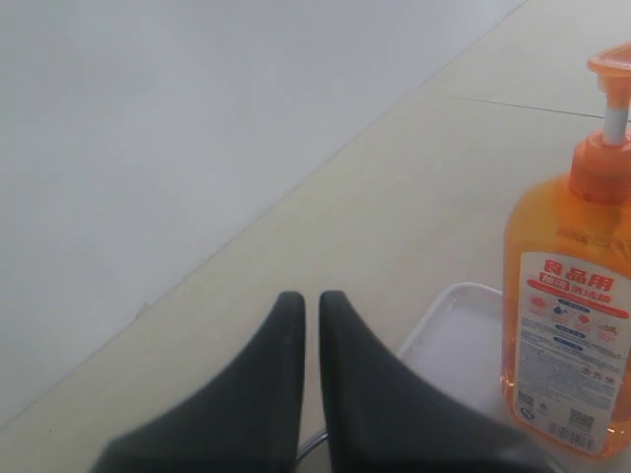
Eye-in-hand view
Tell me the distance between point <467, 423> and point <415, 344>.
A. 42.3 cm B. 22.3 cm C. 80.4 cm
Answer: A
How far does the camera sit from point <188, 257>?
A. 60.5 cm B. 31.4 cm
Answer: A
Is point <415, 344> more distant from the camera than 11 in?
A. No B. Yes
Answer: B
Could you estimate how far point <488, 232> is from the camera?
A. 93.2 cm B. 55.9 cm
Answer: B
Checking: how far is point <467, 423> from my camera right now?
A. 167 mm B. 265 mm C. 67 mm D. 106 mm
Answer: C
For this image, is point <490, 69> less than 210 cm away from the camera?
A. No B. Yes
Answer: B
